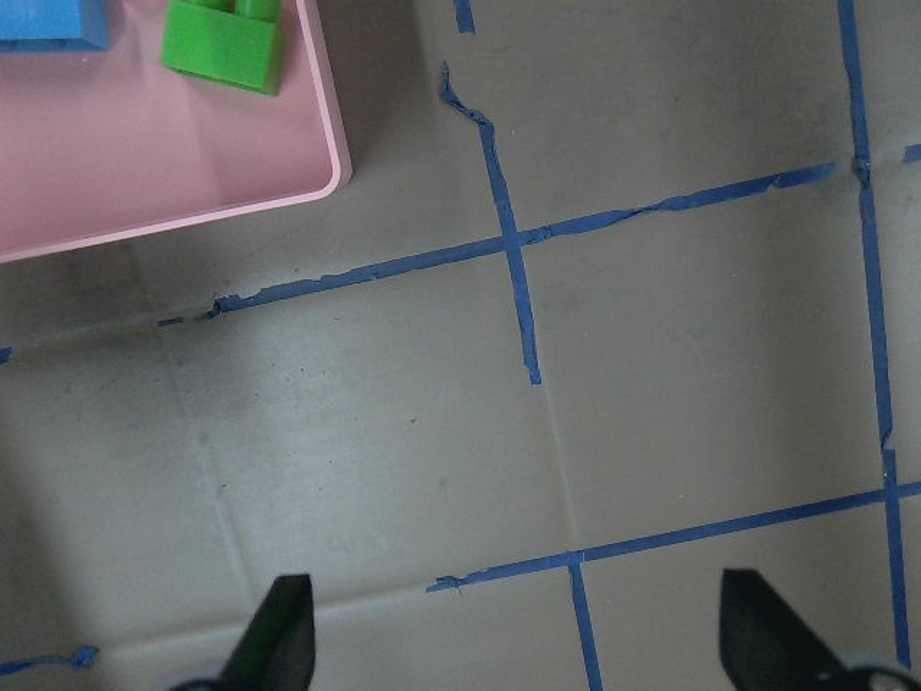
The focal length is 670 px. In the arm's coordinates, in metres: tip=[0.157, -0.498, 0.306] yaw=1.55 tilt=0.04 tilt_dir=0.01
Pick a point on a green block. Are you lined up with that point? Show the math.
Green block: pixel (223, 45)
Where the gripper would land: (483, 368)
Offset right in the picture: about -0.148 m
Offset up in the picture: about 0.204 m
Picture right, in the arm's axes = (cos(yaw), sin(yaw)) = (cos(1.55), sin(1.55)) = (0.021, 1.000)
Picture up, in the arm's axes = (-sin(yaw), cos(yaw)) = (-1.000, 0.021)
Move = offset right * picture right + offset up * picture up = -0.148 * (0.021, 1.000) + 0.204 * (-1.000, 0.021) = (-0.207, -0.144) m
New position = tip + move = (0.157, -0.498) + (-0.207, -0.144) = (-0.050, -0.642) m
Length of the move = sqrt((-0.207)^2 + (-0.144)^2) = 0.252 m
Lined up (within 0.02 m)? 0.252 >= 0.02, so no
